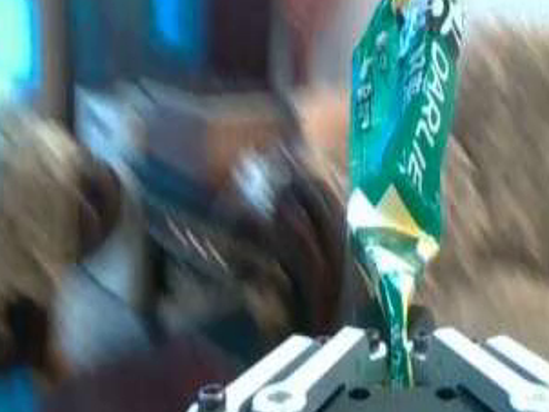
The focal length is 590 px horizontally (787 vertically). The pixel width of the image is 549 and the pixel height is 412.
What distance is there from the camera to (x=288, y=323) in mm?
1524

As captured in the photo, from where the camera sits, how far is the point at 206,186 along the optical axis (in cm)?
191.8

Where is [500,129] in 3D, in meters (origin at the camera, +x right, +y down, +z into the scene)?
(0.653, -0.164, 1.628)

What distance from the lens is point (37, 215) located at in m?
1.36

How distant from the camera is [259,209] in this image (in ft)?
5.44

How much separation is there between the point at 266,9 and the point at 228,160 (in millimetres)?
1090

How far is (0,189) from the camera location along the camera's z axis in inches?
52.81

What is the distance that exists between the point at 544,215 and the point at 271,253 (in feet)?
2.42

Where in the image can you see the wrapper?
[402,129]

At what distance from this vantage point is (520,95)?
5.207 ft

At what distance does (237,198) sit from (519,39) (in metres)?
0.89

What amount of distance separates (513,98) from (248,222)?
80.3 centimetres

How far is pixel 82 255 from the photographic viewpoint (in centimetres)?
143.9

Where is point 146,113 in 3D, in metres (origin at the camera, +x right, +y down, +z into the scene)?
(-0.433, -0.245, 2.101)

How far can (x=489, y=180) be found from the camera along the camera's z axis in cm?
164.3
